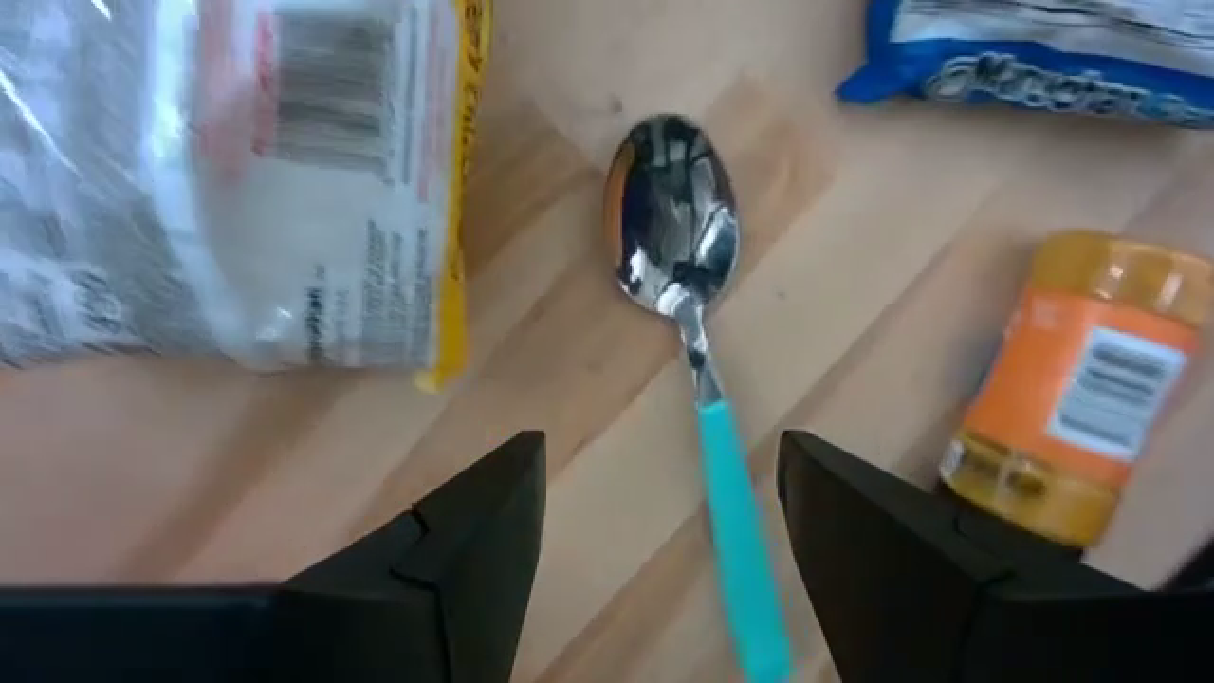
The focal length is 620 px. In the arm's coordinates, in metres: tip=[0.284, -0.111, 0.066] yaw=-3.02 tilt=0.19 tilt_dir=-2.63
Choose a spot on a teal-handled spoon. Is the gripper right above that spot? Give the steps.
Teal-handled spoon: pixel (693, 340)
Going straight down, the gripper lands at: (599, 339)
Offset right in the picture ≈ 0.028 m
Offset up in the picture ≈ -0.001 m
Picture right, in the arm's axes = (cos(yaw), sin(yaw)) = (cos(-3.02), sin(-3.02)) = (-0.993, -0.121)
Picture up, in the arm's axes = (-sin(yaw), cos(yaw)) = (0.121, -0.993)
Move = offset right · picture right + offset up · picture up = 0.028 · (-0.993, -0.121) + (-0.001) · (0.121, -0.993) = (-0.028, -0.002) m
New position = tip + move = (0.284, -0.111) + (-0.028, -0.002) = (0.256, -0.113) m
Length of the move = √((-0.028)² + (-0.002)²) = 0.028 m
Lined up (within 0.02 m)? 0.028 ≥ 0.02, so no
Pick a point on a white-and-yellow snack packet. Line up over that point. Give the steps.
White-and-yellow snack packet: pixel (230, 173)
Going straight down, the gripper lands at: (599, 339)
Offset right in the picture ≈ -0.078 m
Offset up in the picture ≈ 0.049 m
Picture right, in the arm's axes = (cos(yaw), sin(yaw)) = (cos(-3.02), sin(-3.02)) = (-0.993, -0.121)
Picture up, in the arm's axes = (-sin(yaw), cos(yaw)) = (0.121, -0.993)
Move = offset right · picture right + offset up · picture up = -0.078 · (-0.993, -0.121) + 0.049 · (0.121, -0.993) = (0.083, -0.039) m
New position = tip + move = (0.284, -0.111) + (0.083, -0.039) = (0.367, -0.150) m
Length of the move = √(0.083² + (-0.039)²) = 0.092 m
Lined up before moving (within 0.02 m)? 0.092 ≥ 0.02, so no
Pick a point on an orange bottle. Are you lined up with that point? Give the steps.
Orange bottle: pixel (1072, 382)
Going straight down, the gripper lands at: (599, 339)
Offset right in the picture ≈ 0.128 m
Offset up in the picture ≈ -0.009 m
Picture right, in the arm's axes = (cos(yaw), sin(yaw)) = (cos(-3.02), sin(-3.02)) = (-0.993, -0.121)
Picture up, in the arm's axes = (-sin(yaw), cos(yaw)) = (0.121, -0.993)
Move = offset right · picture right + offset up · picture up = 0.128 · (-0.993, -0.121) + (-0.009) · (0.121, -0.993) = (-0.128, -0.007) m
New position = tip + move = (0.284, -0.111) + (-0.128, -0.007) = (0.156, -0.118) m
Length of the move = √((-0.128)² + (-0.007)²) = 0.128 m
Lined up (within 0.02 m)? 0.128 ≥ 0.02, so no
